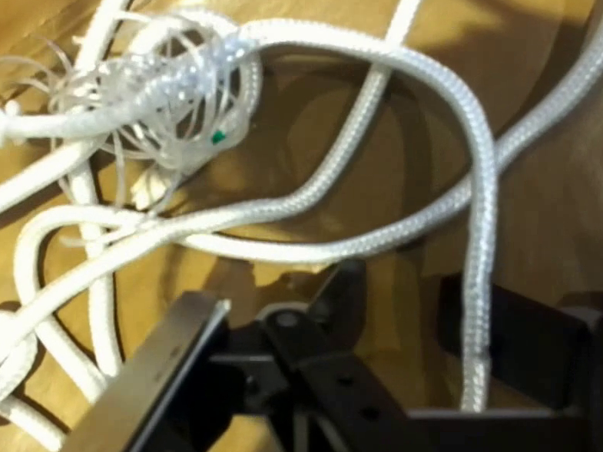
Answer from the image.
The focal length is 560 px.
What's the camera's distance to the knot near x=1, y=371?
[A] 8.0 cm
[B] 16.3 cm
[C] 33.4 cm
[B] 16.3 cm
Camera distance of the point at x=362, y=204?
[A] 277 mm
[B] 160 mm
[B] 160 mm
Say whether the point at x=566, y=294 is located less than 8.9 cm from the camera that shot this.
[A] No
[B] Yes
[A] No
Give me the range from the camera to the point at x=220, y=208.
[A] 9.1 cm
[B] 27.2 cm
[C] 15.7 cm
[C] 15.7 cm
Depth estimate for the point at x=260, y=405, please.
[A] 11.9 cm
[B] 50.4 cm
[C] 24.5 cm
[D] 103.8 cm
[A] 11.9 cm
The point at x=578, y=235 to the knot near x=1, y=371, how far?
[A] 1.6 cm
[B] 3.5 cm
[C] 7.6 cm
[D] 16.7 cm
[D] 16.7 cm
